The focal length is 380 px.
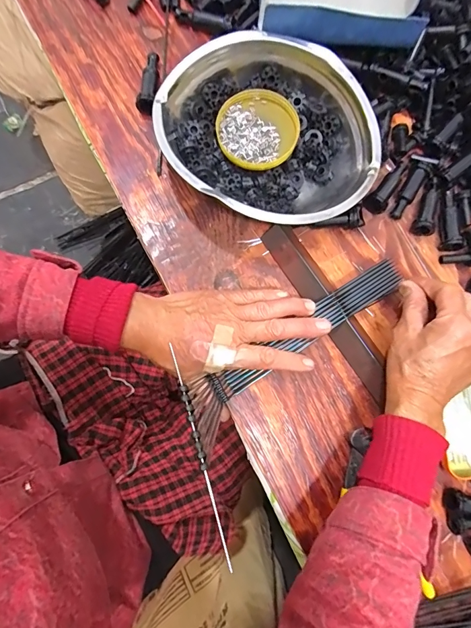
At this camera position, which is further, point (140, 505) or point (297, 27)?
point (140, 505)

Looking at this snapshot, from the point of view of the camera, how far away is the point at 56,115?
0.878 metres

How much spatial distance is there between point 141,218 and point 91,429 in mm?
309

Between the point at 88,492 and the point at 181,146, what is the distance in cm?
38.5

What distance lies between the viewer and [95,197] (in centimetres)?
112.2

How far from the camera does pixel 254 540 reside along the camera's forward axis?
0.754m

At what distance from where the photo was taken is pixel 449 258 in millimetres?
416

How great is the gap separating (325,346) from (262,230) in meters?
0.141

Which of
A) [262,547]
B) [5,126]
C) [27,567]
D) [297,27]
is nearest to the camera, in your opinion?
[27,567]

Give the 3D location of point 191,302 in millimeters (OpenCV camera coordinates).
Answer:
(-43, -11, 365)

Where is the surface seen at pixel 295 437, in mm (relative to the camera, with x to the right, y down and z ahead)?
(60, 124, 379)

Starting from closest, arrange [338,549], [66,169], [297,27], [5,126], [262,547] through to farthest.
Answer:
[338,549], [297,27], [262,547], [66,169], [5,126]

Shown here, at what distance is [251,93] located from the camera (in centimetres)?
39.8

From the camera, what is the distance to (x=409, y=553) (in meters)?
0.275

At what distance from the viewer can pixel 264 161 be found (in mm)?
385

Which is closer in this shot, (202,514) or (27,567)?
(27,567)

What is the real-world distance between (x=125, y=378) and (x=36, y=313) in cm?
26.6

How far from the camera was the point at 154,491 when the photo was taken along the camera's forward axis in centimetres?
49.0

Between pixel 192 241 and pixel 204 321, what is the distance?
9.7 cm

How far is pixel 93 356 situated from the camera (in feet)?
1.783

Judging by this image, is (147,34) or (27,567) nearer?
(27,567)

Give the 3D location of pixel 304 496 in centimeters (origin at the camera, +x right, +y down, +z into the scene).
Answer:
(6.8, 17.9, 36.9)

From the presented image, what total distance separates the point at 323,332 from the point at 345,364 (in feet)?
0.175
